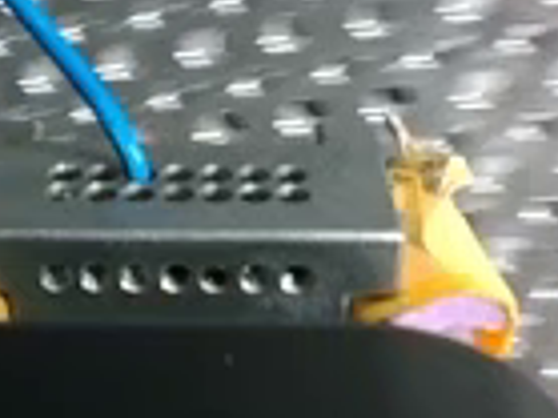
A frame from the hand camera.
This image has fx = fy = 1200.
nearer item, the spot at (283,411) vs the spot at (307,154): The spot at (283,411).
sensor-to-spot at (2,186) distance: 11.6 centimeters.
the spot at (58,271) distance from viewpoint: 11.1 centimeters.
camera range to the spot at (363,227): 11.1 centimeters.
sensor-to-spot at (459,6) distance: 26.3 centimeters.
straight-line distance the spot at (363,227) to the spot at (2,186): 3.5 centimeters.
